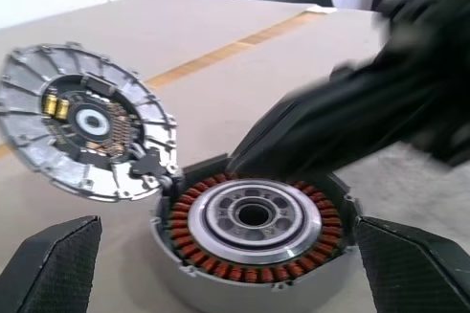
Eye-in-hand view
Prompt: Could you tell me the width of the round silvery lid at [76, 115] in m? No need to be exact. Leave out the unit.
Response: 0.09

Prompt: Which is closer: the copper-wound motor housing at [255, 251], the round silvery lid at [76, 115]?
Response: copper-wound motor housing

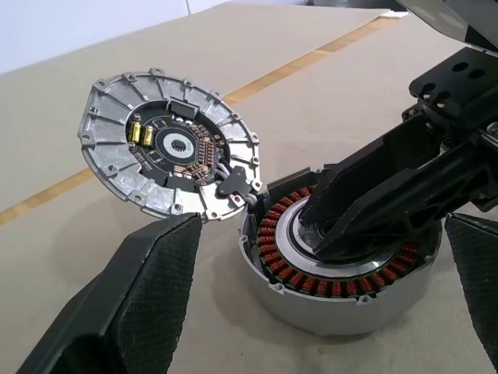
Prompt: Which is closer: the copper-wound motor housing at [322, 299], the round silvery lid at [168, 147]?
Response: copper-wound motor housing

